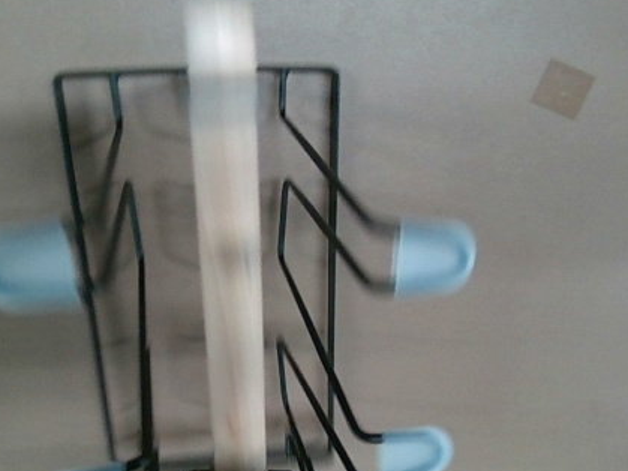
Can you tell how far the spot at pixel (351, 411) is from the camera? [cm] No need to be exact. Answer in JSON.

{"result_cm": 36}

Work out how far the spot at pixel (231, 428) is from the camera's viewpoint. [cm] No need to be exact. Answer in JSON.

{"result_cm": 14}

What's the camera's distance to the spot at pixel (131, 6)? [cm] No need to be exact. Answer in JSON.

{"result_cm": 26}

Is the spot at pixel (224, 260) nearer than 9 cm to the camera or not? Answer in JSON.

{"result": false}

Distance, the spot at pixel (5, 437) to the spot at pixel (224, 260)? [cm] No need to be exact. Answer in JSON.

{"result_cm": 28}

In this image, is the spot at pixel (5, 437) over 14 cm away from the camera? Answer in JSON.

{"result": true}

